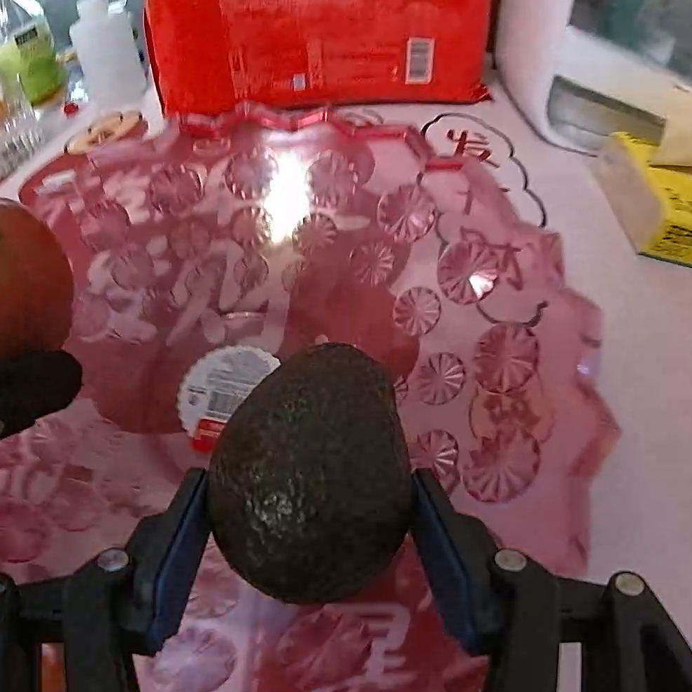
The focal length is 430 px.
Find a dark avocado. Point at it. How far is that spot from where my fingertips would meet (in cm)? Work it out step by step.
Where the fingertips would meet: pixel (313, 482), depth ~ 12.9 cm
Dark avocado: pixel (310, 503), depth ~ 9.3 cm
Forward = object depth - fingertip depth = 9.3 - 12.9 = -3.6 cm
Right of the fingertips ~ -0.1 cm
Down from the fingertips ~ -0.5 cm
Total distance = sqrt(forward**2 + right**2 + down**2) = sqrt((-3.6)**2 + (-0.1)**2 + (-0.5)**2) = 3.6 cm
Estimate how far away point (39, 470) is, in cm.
18.0
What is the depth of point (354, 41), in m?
0.259
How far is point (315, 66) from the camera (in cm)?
27.5
